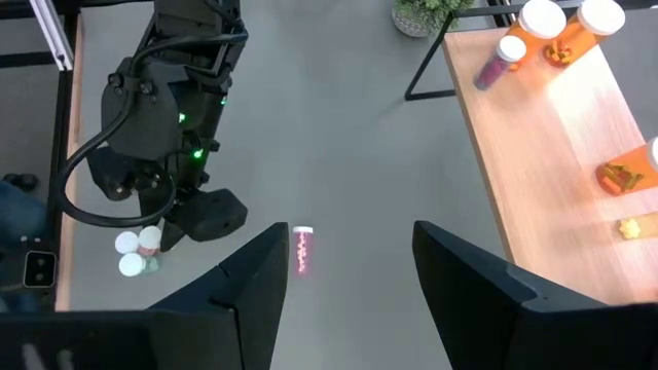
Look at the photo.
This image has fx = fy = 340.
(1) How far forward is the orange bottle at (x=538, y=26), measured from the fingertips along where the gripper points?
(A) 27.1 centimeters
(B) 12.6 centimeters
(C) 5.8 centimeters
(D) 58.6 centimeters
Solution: (A) 27.1 centimeters
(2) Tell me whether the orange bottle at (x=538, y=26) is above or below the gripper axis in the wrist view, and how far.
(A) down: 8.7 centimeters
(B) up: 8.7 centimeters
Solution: (B) up: 8.7 centimeters
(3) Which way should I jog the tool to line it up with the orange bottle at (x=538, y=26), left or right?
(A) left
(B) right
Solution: (B) right
